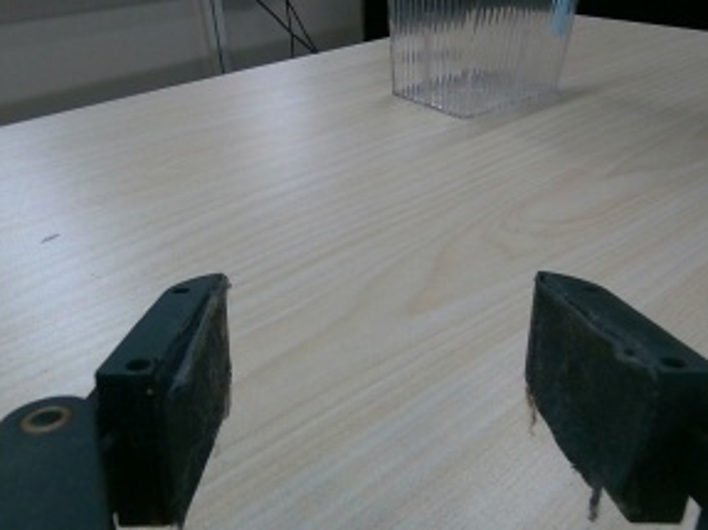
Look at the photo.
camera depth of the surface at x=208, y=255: 0.233 m
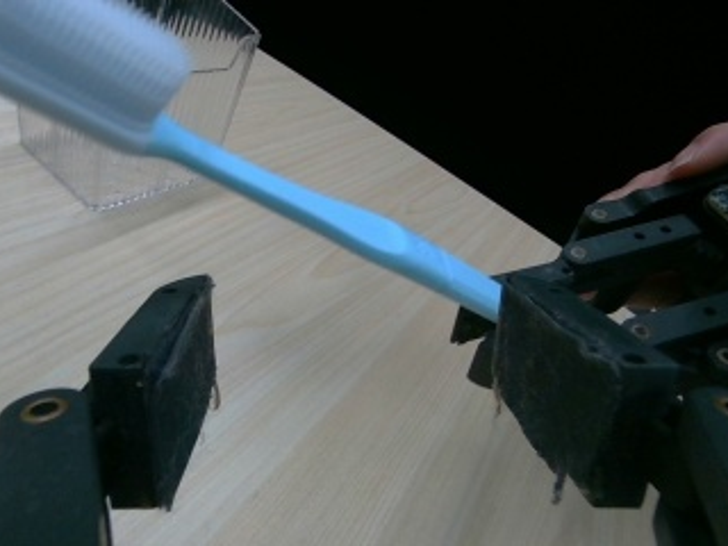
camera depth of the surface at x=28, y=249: 0.232 m
